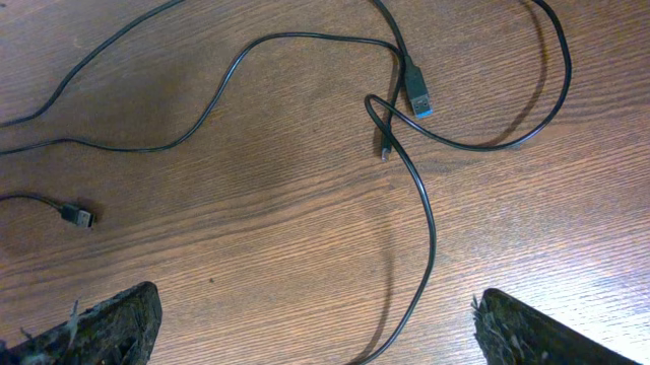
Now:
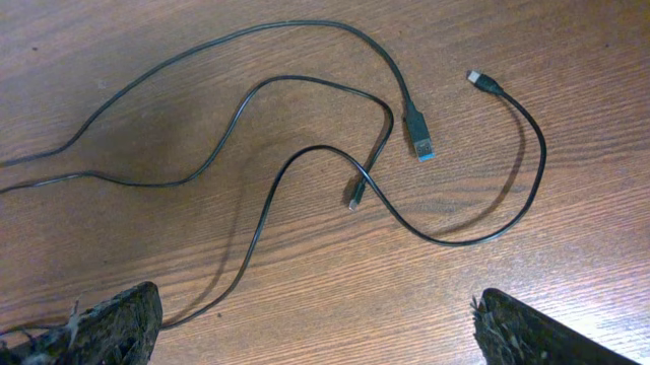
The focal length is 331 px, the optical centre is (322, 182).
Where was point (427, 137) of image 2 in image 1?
[424, 93]
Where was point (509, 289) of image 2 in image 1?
[506, 250]
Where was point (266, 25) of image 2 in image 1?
out of view
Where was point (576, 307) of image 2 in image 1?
[573, 266]
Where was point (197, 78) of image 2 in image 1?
[180, 35]
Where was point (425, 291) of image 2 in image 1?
[420, 252]
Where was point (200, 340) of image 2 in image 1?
[192, 305]
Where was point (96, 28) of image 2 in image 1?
out of view
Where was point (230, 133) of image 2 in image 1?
[216, 93]
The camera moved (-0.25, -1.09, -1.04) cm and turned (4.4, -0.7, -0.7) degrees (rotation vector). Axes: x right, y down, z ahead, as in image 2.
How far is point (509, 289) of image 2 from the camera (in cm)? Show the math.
In image 1: (506, 250)
Lens distortion: small
Without the rotation = (506, 250) rotated by (-4.4, 0.7, 0.7) degrees = (514, 280)
Disparity in y = 280 - 289 = -9 px, too small to triangulate
Estimated depth ≈ 23.2 cm
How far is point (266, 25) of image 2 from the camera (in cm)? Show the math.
In image 1: out of view, so can't triangulate
Estimated depth ≈ 31.2 cm
